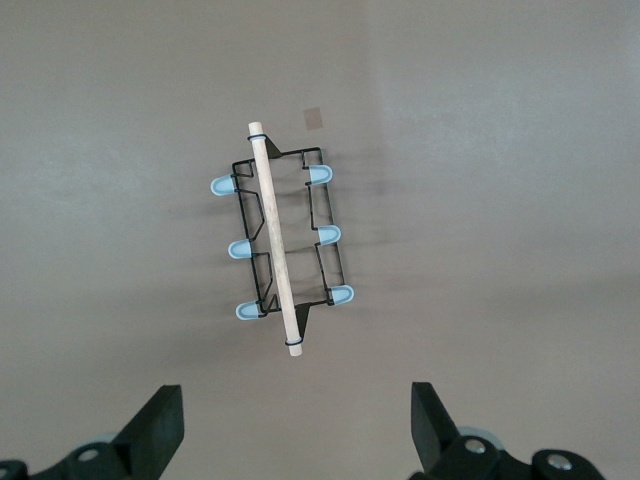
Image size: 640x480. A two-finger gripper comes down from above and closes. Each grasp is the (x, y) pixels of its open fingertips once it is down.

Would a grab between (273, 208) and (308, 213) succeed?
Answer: No

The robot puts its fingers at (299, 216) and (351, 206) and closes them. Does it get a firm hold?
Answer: No

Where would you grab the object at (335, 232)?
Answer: [[326, 216], [332, 248]]

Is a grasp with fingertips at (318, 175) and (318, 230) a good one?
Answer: No

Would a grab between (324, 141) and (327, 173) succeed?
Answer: No

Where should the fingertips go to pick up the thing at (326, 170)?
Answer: [[320, 194], [321, 159]]

